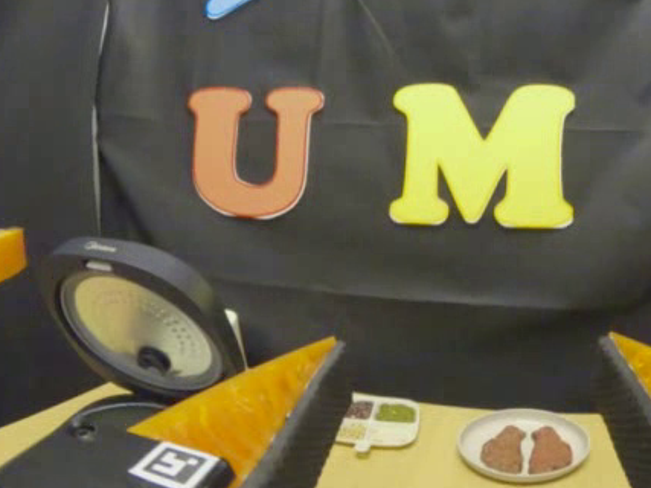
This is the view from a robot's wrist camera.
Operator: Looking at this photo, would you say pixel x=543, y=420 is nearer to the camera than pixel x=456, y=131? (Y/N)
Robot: Y
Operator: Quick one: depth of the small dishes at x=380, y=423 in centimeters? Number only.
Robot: 77.8
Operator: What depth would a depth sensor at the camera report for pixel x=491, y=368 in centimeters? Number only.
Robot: 91.4
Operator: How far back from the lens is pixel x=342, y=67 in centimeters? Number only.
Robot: 94.6
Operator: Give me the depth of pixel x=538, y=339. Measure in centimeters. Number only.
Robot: 86.9
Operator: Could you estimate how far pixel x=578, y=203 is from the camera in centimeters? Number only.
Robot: 81.5
